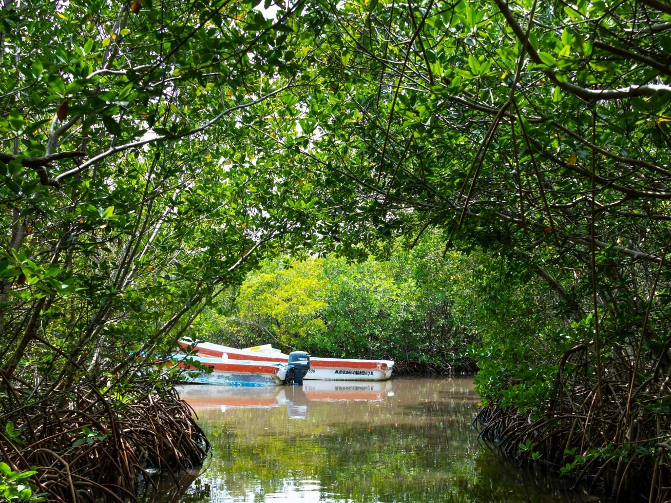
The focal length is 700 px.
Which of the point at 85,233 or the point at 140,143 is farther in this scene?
the point at 85,233

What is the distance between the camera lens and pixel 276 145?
606cm

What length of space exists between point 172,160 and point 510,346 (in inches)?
176

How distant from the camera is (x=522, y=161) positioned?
4.11 m

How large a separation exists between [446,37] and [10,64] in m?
2.58

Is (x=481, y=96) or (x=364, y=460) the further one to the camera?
(x=364, y=460)

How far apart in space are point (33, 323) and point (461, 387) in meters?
15.2

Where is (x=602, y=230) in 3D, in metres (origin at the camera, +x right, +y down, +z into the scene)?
(1.97, -0.15, 5.03)

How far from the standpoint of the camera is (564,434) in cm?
747

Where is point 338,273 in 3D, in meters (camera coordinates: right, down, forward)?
(0.09, 0.70, 21.76)

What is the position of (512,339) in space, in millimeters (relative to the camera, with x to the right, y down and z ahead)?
(2044, 1018, 7956)

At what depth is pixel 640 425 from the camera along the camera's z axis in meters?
5.47

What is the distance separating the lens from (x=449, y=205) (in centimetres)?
458

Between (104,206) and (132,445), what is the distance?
385 centimetres

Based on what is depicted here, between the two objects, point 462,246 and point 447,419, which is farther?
point 447,419

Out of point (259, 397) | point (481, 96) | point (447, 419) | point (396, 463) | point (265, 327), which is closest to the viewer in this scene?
point (481, 96)

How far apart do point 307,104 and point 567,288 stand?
168 inches

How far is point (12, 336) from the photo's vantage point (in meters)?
5.02

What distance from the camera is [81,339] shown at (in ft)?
18.1

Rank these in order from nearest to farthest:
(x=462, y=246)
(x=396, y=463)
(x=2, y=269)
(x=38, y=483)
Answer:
(x=2, y=269), (x=38, y=483), (x=462, y=246), (x=396, y=463)

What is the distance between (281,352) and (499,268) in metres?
17.1

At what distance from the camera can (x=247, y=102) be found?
5544 mm

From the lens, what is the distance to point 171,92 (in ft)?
17.6
